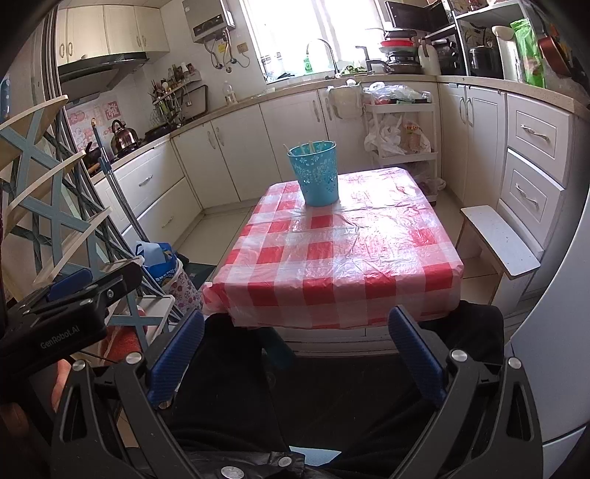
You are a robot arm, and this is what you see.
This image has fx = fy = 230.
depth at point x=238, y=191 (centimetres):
164.2
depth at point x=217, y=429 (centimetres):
23.6
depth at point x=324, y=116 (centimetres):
120.6
